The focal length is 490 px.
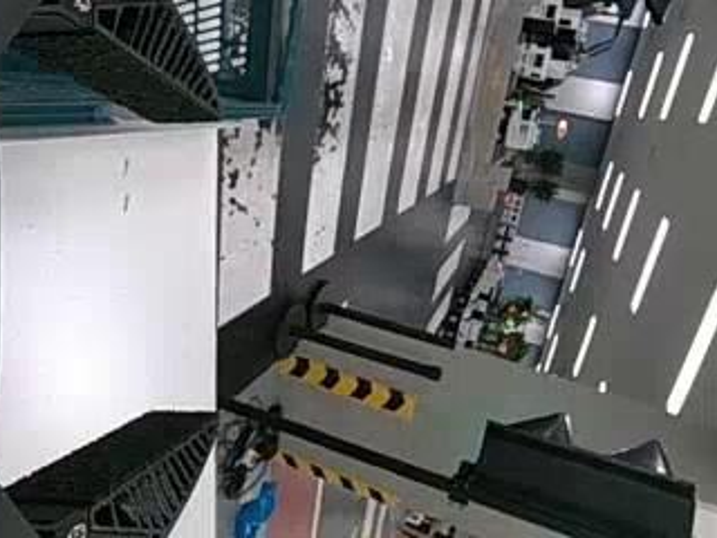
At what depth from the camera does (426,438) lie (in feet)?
8.432

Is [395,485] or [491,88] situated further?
[491,88]

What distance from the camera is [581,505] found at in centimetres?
158.6

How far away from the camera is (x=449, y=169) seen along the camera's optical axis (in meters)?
5.826

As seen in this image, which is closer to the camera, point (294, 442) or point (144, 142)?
point (144, 142)

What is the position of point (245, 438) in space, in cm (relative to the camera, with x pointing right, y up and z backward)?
(-57.4, -87.1, -256.4)

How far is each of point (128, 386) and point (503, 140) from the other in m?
8.853

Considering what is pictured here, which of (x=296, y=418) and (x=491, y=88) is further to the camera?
(x=491, y=88)

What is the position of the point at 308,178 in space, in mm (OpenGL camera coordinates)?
(-250, 464, -2512)

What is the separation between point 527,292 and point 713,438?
40.917 ft

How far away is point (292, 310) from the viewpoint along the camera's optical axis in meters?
2.688

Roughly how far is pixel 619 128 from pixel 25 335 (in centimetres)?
1366.1

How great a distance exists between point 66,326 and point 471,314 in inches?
388.92

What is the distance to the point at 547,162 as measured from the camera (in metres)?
13.325

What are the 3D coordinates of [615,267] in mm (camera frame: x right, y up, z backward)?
(4299, 19, -7746)

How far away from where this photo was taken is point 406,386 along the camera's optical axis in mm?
2722

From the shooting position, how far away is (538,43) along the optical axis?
7.841 m

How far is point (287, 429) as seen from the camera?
187.2cm

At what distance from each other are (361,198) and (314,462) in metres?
1.697

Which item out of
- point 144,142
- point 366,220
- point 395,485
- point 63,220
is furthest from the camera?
point 366,220

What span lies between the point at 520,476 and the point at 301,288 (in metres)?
1.568

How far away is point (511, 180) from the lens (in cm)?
1380.3

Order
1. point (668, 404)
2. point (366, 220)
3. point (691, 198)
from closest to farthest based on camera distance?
point (366, 220) < point (668, 404) < point (691, 198)
